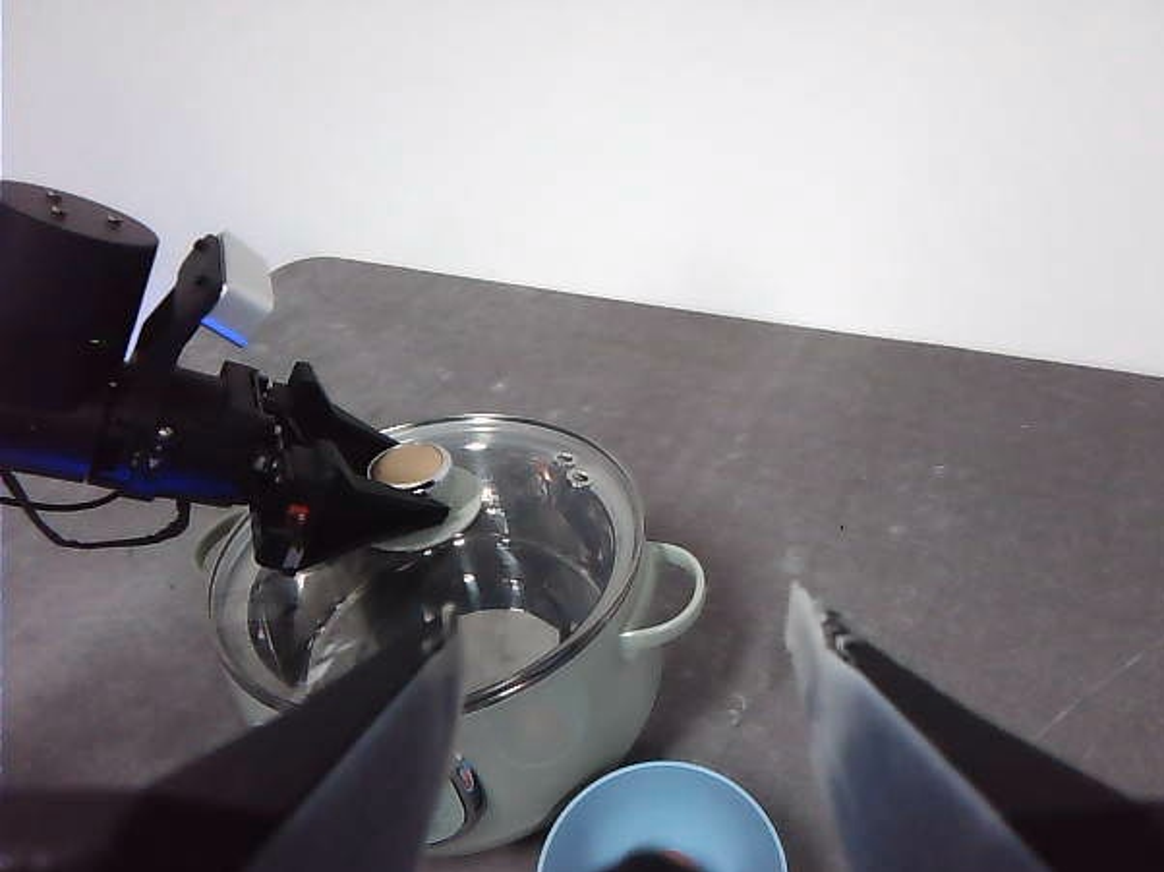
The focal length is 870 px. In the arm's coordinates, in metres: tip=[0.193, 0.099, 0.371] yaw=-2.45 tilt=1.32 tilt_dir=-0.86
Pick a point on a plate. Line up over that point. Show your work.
Plate: pixel (745, 830)
Where the gripper would land: below the picture
Gap right in the picture ≈ 0.046 m
Gap up in the picture ≈ 0.159 m
Picture right, in the arm's axes = (cos(yaw), sin(yaw)) = (cos(-2.45), sin(-2.45)) = (-0.770, -0.638)
Picture up, in the arm's axes = (-sin(yaw), cos(yaw)) = (0.638, -0.770)
Move = gap right × picture right + gap up × picture up = 0.046 × (-0.770, -0.638) + 0.159 × (0.638, -0.770) = (0.066, -0.152) m
Goal = tip + move = (0.193, 0.099) + (0.066, -0.152) = (0.259, -0.053) m
Length of the move = √(0.066² + (-0.152)²) = 0.166 m
Lined up to begin with (within 0.02 m)? 0.166 ≥ 0.02, so no
